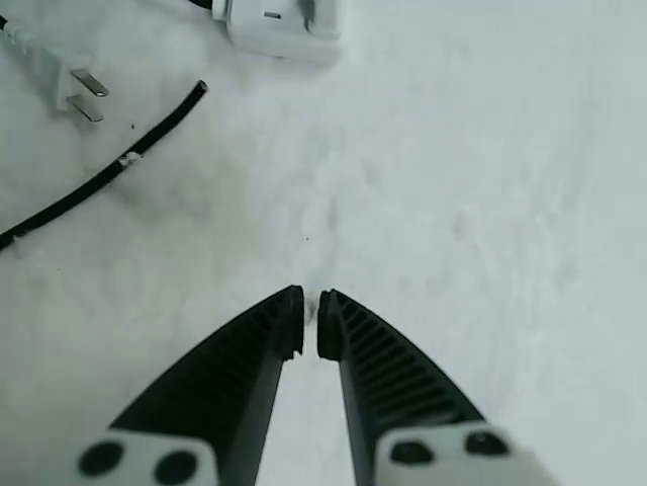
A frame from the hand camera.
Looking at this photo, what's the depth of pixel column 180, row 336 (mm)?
198 millimetres, roughly.
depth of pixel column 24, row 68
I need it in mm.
Estimated at 197 millimetres.
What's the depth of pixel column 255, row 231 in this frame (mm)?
Close to 199 millimetres.
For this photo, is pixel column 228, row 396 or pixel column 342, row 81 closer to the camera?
Pixel column 228, row 396 is closest.
